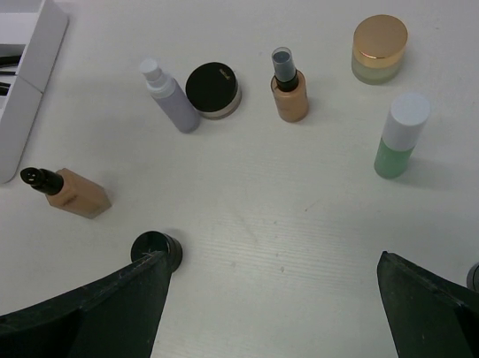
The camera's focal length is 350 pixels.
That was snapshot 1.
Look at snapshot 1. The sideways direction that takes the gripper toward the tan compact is right.
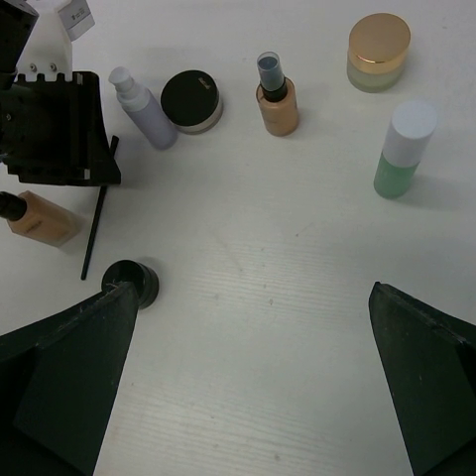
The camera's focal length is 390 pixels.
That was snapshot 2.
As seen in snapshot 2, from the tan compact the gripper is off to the left.
